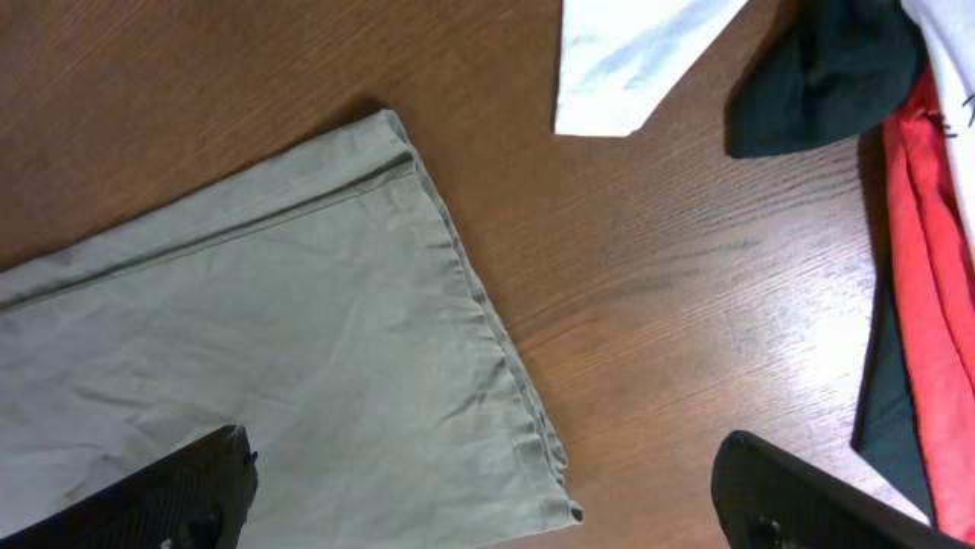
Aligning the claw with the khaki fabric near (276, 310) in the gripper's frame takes 13.5 centimeters left and 8.3 centimeters down.
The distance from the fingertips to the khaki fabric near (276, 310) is 26.2 centimeters.
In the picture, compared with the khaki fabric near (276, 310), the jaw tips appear lower.
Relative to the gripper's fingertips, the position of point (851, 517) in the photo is lower.
